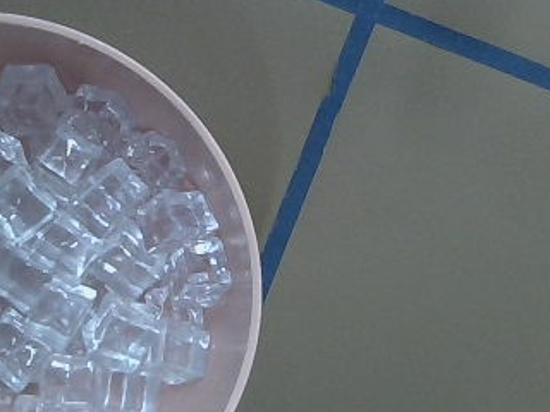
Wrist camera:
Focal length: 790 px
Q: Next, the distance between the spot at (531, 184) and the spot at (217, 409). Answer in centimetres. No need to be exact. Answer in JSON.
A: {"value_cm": 19}
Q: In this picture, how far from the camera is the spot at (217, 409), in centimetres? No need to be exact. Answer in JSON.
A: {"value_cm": 30}
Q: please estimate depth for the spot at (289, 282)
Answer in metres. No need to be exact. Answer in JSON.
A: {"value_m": 0.39}
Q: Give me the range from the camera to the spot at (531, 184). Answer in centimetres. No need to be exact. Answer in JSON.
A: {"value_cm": 39}
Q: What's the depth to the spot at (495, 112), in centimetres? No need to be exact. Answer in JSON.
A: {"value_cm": 39}
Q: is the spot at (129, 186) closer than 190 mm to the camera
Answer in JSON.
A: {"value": false}
